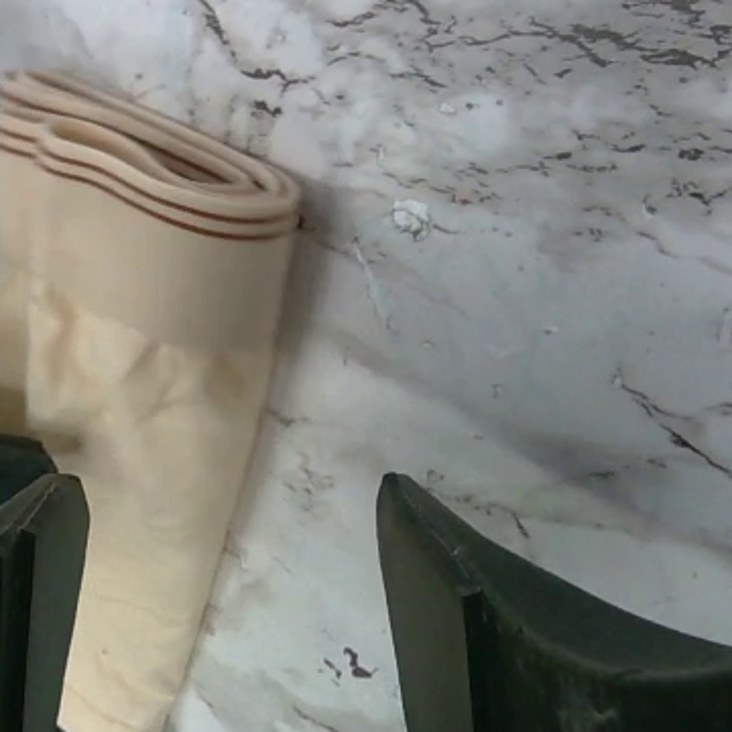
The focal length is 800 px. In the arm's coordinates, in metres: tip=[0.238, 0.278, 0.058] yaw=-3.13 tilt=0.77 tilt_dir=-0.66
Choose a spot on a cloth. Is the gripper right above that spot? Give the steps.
Cloth: pixel (137, 236)
Going straight down, the gripper lands at: (357, 411)
Offset right in the image: about -0.033 m
Offset up in the image: about 0.042 m
Image right, in the arm's axes = (cos(yaw), sin(yaw)) = (cos(-3.13), sin(-3.13)) = (-1.000, -0.012)
Image up, in the arm's axes = (-sin(yaw), cos(yaw)) = (0.012, -1.000)
Move = offset right * image right + offset up * image up = -0.033 * (-1.000, -0.012) + 0.042 * (0.012, -1.000) = (0.034, -0.042) m
Target = tip + move = (0.238, 0.278) + (0.034, -0.042) = (0.272, 0.236) m
Length of the move = sqrt(0.034^2 + (-0.042)^2) = 0.054 m
Lined up (within 0.02 m)? 0.054 >= 0.02, so no
